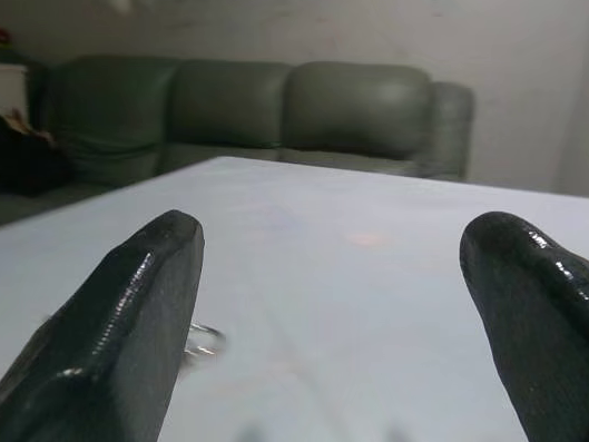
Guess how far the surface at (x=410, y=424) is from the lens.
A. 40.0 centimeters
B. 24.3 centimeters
B
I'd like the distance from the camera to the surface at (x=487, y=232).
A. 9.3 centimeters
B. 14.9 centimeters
A
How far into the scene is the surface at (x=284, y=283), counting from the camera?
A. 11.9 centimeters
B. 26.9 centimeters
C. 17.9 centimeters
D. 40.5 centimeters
D
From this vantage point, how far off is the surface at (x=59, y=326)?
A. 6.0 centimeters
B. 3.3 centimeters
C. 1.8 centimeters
A
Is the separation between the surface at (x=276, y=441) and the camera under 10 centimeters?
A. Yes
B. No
B
